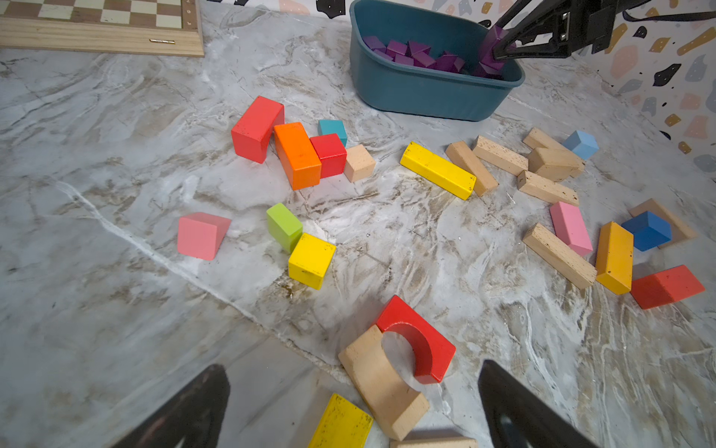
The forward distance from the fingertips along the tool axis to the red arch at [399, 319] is 7.6 cm.
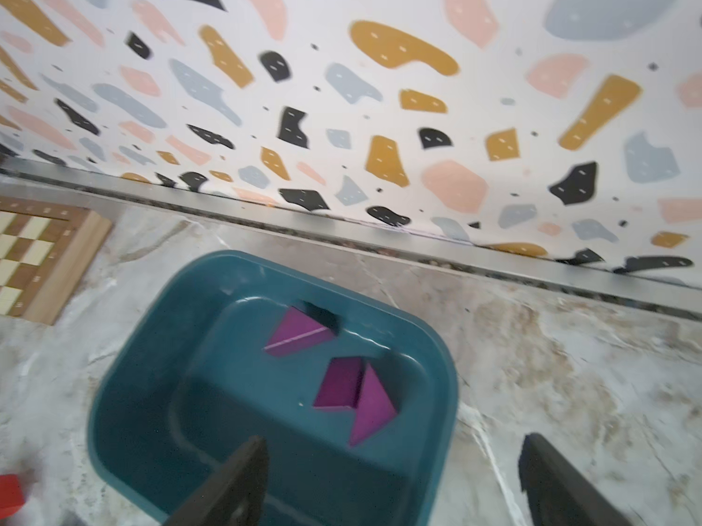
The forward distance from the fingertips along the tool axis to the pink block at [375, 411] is 10.5 cm.
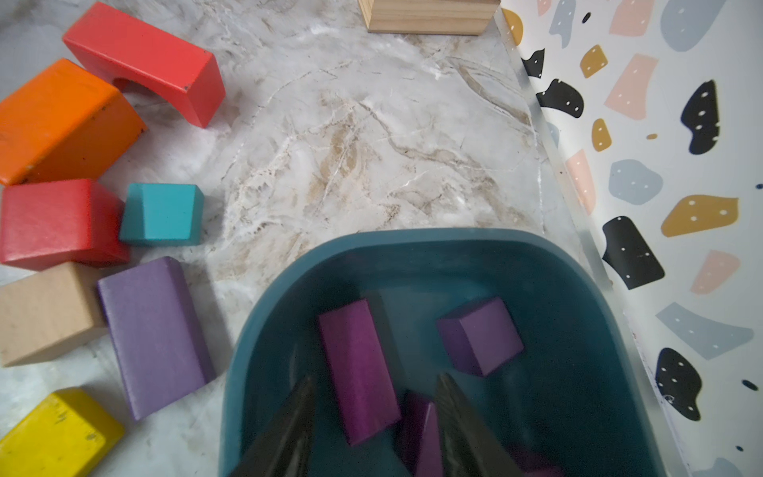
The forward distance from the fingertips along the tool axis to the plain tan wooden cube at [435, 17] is 22.1 cm.
